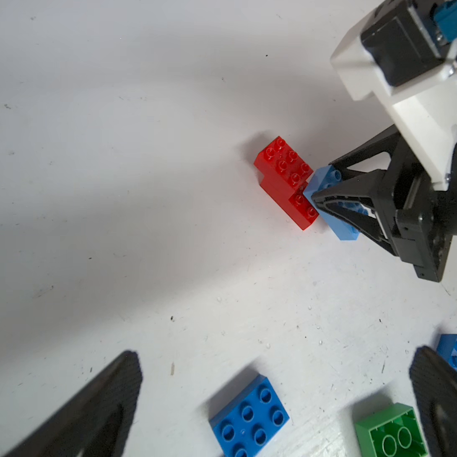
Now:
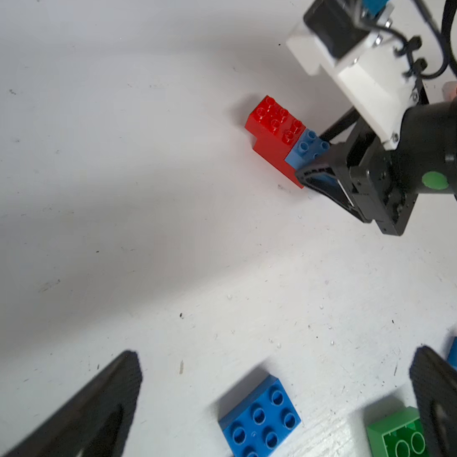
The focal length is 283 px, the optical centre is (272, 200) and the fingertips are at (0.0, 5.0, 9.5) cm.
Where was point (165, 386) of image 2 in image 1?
[156, 388]
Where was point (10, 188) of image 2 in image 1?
[5, 198]
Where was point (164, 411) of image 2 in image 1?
[156, 412]
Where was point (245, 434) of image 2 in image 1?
[234, 432]
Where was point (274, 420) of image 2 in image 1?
[263, 418]
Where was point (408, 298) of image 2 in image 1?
[395, 298]
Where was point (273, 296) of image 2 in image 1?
[262, 298]
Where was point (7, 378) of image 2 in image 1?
[2, 382]
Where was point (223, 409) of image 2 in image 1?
[213, 409]
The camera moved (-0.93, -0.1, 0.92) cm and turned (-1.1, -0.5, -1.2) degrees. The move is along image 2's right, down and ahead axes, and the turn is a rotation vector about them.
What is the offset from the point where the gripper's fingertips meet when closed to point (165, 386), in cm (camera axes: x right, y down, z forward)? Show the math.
Match in image 1: (156, 388)
Lens distortion: small
Without the rotation = (156, 388) rotated by (1.1, 0.5, 1.2) degrees = (156, 377)
Disparity in x = 156 - 165 = -9 px, too small to triangulate
Depth ~ 19.8 cm
Right of the camera ~ -7.5 cm
Down from the camera ~ 12.2 cm
Offset = (right, down, depth) - fingertips = (-7.5, 12.2, 19.8) - (0.0, 5.0, 9.5) = (-7.5, 7.2, 10.3) cm
Would closing now pinch that exact spot? no
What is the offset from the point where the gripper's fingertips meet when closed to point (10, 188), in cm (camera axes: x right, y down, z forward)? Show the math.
Match in image 1: (5, 198)
Lens distortion: small
Without the rotation = (5, 198) rotated by (1.1, 0.5, 1.2) degrees = (10, 187)
Disparity in y = 187 - 188 = -1 px, too small to triangulate
Depth ~ 20.9 cm
Right of the camera ~ -19.5 cm
Down from the camera ~ -0.9 cm
Offset = (right, down, depth) - fingertips = (-19.5, -0.9, 20.9) - (0.0, 5.0, 9.5) = (-19.5, -5.9, 11.4) cm
Would closing now pinch that exact spot? no
